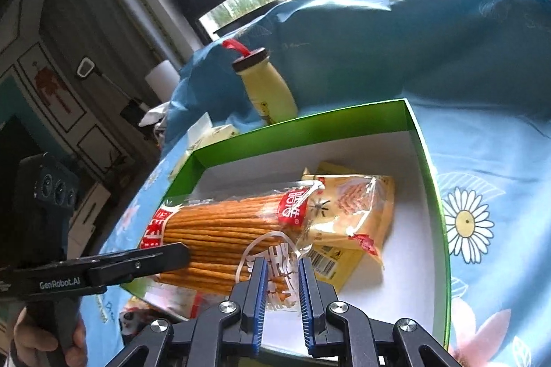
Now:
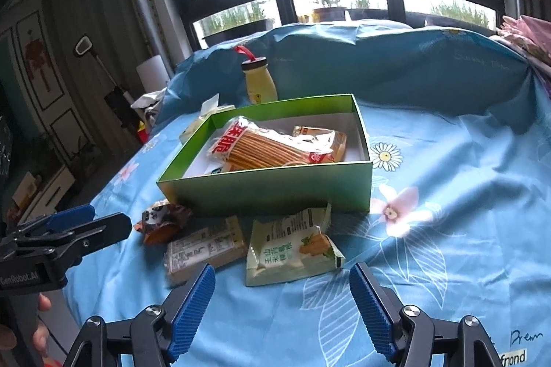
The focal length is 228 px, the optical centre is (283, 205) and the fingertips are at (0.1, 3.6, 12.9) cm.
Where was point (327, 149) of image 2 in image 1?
[363, 230]
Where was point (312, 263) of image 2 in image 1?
out of view
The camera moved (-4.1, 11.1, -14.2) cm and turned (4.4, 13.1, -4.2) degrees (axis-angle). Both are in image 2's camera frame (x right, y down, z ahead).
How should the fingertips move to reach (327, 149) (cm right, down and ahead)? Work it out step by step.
Match in image 1: (363, 230)
Lens distortion: small
Corrected for the turn = (363, 230) rotated by (-4.4, -13.1, 4.2) degrees = (306, 250)
Disparity in y = 250 − 149 = 101 px
Pixels from centre = 250 − 205 = 45 px
Depth = (focal length × move down − pixels from centre × move ahead) ÷ disparity = (228 × 11.1 − 45 × (-14.2)) ÷ 101 = (2530.8 − (-639)) ÷ 101 = 3169.8 ÷ 101 = 31.4 cm
Right of the camera ≈ 6.3 cm
Down from the camera ≈ -8.0 cm
From the fingertips = (right, down, depth) − fingertips = (6.3, -8.0, 31.4) − (0.1, 3.6, 12.9) = (6.2, -11.6, 18.5) cm
Would the fingertips close on that exact spot? no
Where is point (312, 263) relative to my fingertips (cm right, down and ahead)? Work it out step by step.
Match in image 1: out of view, so can't triangulate
Estimated depth ≈ 21.0 cm
Right of the camera = (x − centre x) × depth ÷ focal length = (312 − 283) × 21.0 ÷ 228 = 2.7 cm
Down from the camera = (y − centre y) × depth ÷ focal length = (263 − 205) × 21.0 ÷ 228 = 5.3 cm
From the fingertips = (right, down, depth) − fingertips = (2.7, 5.3, 21.0) − (0.1, 3.6, 12.9) = (2.6, 1.7, 8.1) cm
Would the fingertips close on that exact spot? no
